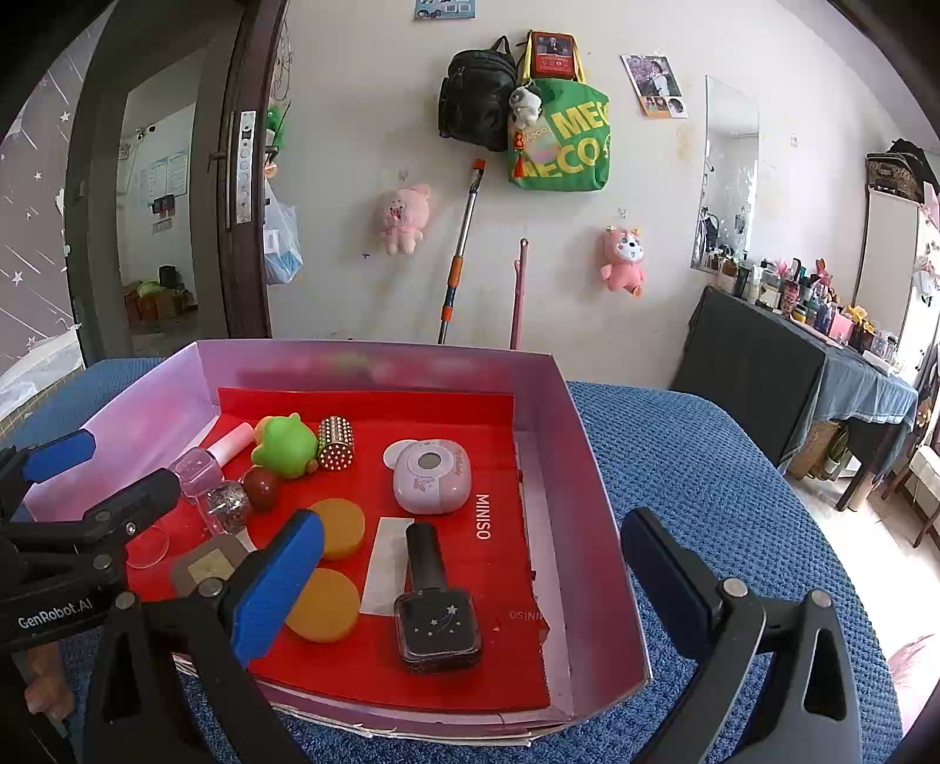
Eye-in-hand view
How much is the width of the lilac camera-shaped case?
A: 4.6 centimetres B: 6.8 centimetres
A
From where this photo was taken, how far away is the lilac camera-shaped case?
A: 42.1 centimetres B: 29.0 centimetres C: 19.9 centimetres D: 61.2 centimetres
C
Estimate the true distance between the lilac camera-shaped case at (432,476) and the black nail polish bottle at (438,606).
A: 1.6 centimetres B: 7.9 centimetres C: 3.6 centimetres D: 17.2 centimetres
B
